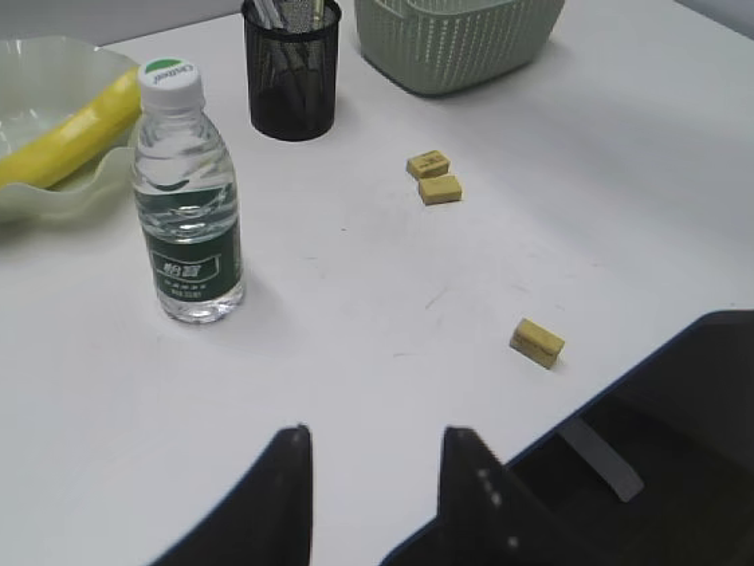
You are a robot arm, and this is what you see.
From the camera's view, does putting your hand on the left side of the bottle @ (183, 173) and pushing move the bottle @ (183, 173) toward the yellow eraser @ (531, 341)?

yes

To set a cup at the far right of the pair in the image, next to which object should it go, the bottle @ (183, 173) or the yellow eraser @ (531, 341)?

the yellow eraser

